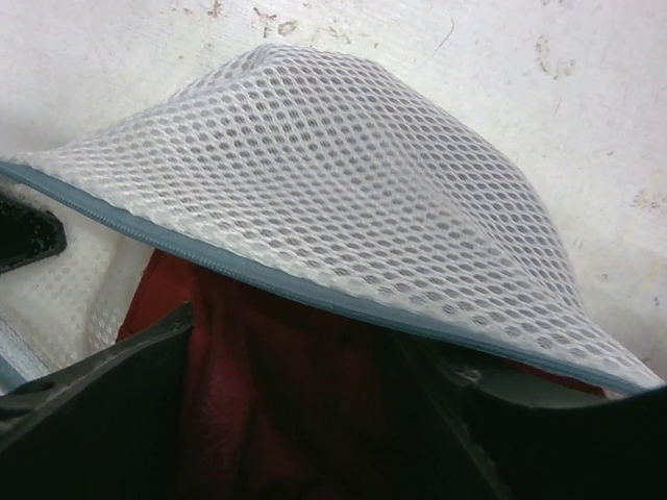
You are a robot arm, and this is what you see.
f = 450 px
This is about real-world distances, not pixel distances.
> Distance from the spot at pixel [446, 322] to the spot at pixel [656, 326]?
approx. 20.0 cm
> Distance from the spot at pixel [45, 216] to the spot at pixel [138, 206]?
approx. 7.4 cm
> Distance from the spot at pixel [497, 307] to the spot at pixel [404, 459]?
approx. 5.0 cm
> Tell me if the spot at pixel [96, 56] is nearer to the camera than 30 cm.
yes
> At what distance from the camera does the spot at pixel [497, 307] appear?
approx. 9.3 cm
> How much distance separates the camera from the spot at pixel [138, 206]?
approx. 9.5 cm
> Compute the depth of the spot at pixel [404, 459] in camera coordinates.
approx. 11.6 cm
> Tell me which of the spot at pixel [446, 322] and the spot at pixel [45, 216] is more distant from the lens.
the spot at pixel [45, 216]
